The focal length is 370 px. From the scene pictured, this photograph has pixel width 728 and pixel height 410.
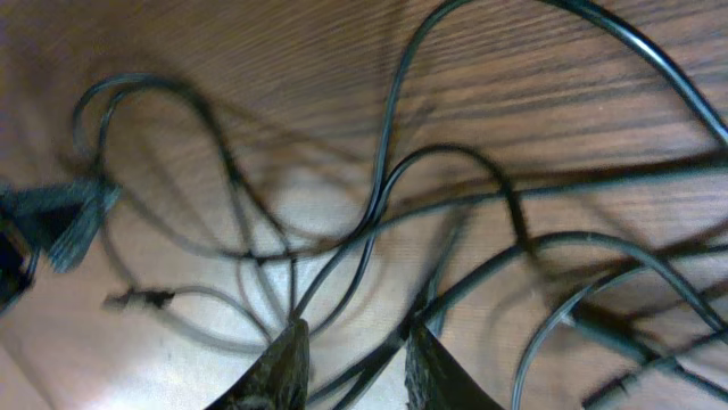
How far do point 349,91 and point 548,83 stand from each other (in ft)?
0.24

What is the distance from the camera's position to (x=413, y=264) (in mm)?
172

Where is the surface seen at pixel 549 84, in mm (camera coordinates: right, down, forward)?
(61, -38, 118)

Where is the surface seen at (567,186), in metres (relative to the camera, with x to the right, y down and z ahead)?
(0.072, -0.006, 0.128)

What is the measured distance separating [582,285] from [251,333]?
0.686 ft

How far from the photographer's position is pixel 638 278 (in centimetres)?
13.0

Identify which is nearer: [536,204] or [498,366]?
[536,204]

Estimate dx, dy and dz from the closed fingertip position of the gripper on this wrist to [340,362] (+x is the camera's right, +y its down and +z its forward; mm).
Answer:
(-12, 63, 133)

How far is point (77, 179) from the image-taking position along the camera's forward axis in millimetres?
281

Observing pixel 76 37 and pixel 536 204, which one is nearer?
pixel 536 204

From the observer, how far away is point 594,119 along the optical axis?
0.381ft

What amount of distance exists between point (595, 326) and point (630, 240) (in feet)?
0.12

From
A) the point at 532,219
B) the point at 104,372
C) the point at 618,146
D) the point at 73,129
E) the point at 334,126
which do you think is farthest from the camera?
the point at 104,372

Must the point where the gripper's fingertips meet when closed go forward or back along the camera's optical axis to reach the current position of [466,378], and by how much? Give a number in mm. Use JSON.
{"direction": "back", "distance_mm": 31}

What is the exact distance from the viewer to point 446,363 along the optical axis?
0.228 ft

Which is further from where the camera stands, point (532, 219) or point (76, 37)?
point (76, 37)

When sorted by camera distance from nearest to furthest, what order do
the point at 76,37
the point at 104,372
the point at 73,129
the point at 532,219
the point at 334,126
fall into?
the point at 532,219
the point at 334,126
the point at 76,37
the point at 73,129
the point at 104,372

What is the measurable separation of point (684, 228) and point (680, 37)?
5.9 cm

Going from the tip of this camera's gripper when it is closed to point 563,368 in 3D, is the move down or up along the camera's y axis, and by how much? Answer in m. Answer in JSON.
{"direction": "down", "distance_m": 0.036}

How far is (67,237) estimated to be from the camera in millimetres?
259

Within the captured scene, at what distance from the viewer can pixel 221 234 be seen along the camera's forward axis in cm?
22.7

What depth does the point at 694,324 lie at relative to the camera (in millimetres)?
128

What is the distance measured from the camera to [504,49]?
119mm

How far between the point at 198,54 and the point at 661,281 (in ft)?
0.70

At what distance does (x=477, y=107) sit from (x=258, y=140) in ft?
0.35

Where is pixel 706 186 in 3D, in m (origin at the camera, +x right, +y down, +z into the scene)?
(0.104, -0.005, 0.110)

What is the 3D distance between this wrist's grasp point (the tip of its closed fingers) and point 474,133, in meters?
0.08
